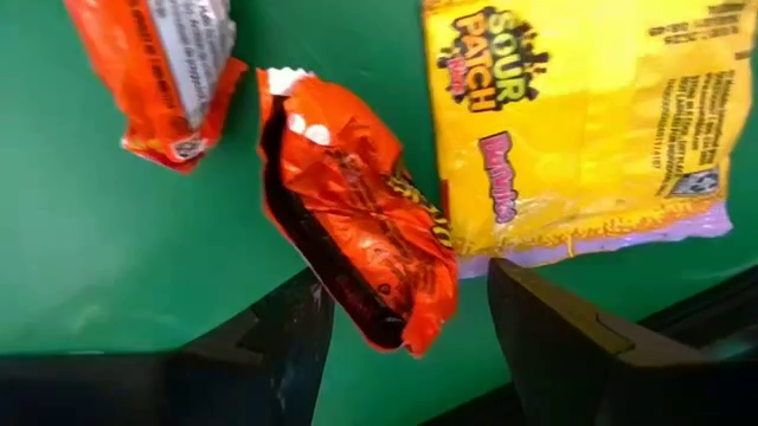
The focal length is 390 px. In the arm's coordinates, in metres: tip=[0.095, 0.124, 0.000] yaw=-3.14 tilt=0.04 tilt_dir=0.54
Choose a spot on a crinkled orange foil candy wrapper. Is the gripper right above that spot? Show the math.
Crinkled orange foil candy wrapper: pixel (360, 241)
Going straight down, the gripper lands at: (414, 275)
Offset right in the image ~ -0.014 m
Offset up in the image ~ 0.020 m
Image right, in the arm's axes = (cos(yaw), sin(yaw)) = (cos(-3.14), sin(-3.14)) = (-1.000, -0.002)
Image up, in the arm's axes = (-sin(yaw), cos(yaw)) = (0.002, -1.000)
Move = offset right * image right + offset up * image up = -0.014 * (-1.000, -0.002) + 0.020 * (0.002, -1.000) = (0.014, -0.020) m
Target = tip + move = (0.095, 0.124) + (0.014, -0.020) = (0.109, 0.104) m
Distance to move = sqrt(0.014**2 + (-0.020)**2) = 0.024 m
Lined up (within 0.02 m)? 0.024 >= 0.02, so no
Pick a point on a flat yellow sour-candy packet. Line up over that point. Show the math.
Flat yellow sour-candy packet: pixel (582, 118)
Going straight down, the gripper lands at: (414, 275)
Offset right in the image ~ 0.039 m
Offset up in the image ~ 0.045 m
Image right, in the arm's axes = (cos(yaw), sin(yaw)) = (cos(-3.14), sin(-3.14)) = (-1.000, -0.002)
Image up, in the arm's axes = (-sin(yaw), cos(yaw)) = (0.002, -1.000)
Move = offset right * image right + offset up * image up = 0.039 * (-1.000, -0.002) + 0.045 * (0.002, -1.000) = (-0.039, -0.045) m
Target = tip + move = (0.095, 0.124) + (-0.039, -0.045) = (0.056, 0.079) m
Distance to move = sqrt((-0.039)**2 + (-0.045)**2) = 0.060 m
Already lined up (within 0.02 m)? 0.060 >= 0.02, so no
